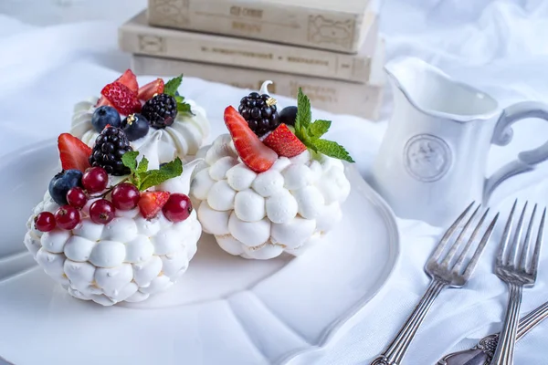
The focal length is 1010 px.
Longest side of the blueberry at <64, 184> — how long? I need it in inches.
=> 0.7 inches
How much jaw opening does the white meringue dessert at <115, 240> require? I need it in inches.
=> 3.1 inches
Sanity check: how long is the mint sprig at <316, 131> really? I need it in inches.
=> 1.7 inches
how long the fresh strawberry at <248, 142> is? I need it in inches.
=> 1.4 inches
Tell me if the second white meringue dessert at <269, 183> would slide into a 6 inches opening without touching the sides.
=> yes
